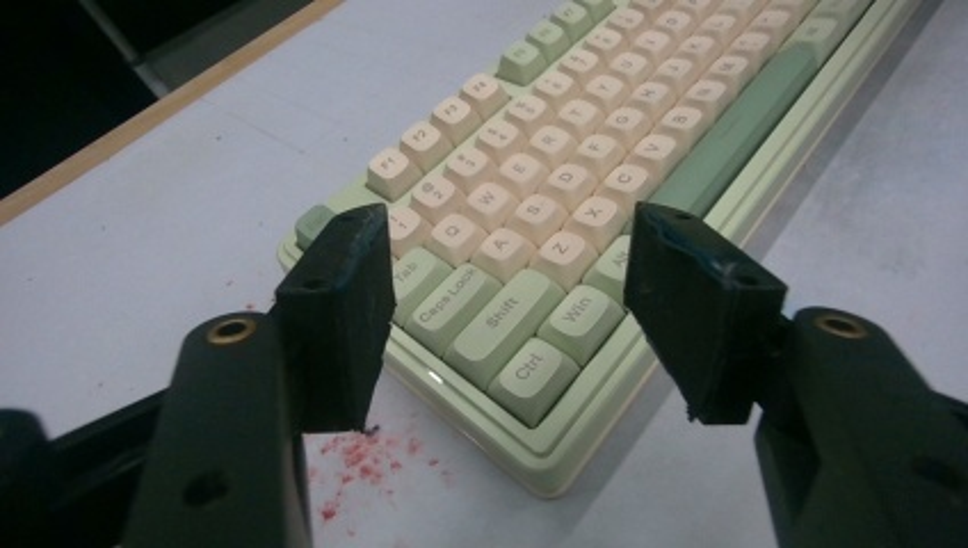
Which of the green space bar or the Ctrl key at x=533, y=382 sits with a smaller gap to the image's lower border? The Ctrl key.
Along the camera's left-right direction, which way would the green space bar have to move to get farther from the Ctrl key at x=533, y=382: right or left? Right.
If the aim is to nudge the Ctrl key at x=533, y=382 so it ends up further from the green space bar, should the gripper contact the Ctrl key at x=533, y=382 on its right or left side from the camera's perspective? Right.
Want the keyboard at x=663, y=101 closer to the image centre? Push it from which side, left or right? Right.
